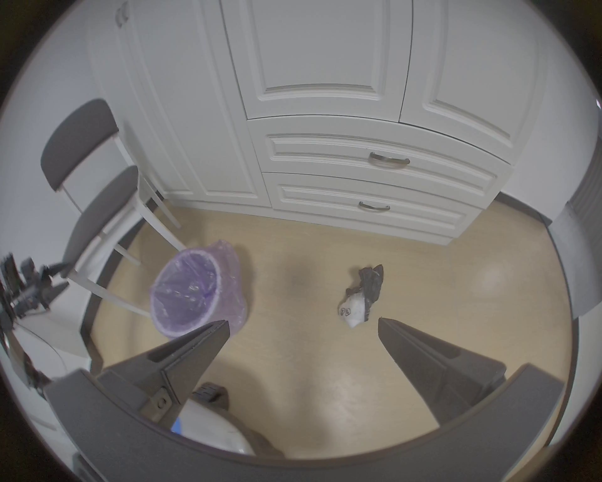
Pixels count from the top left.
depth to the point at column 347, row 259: 24 inches
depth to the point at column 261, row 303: 21 inches
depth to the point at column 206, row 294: 16 inches
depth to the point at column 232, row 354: 18 inches
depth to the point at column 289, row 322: 20 inches
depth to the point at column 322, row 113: 13 inches
